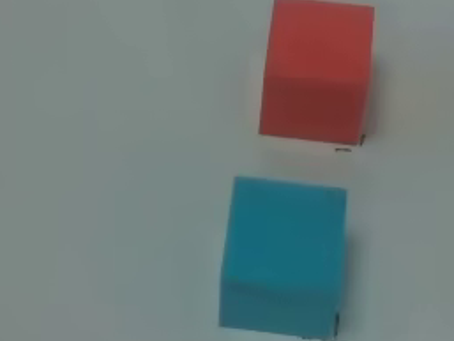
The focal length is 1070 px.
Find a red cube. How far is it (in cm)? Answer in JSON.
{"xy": [317, 64], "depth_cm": 41.1}
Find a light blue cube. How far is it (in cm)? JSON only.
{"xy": [281, 251], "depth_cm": 36.9}
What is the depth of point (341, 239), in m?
0.37
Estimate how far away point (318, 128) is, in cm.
43.3
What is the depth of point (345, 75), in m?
0.41
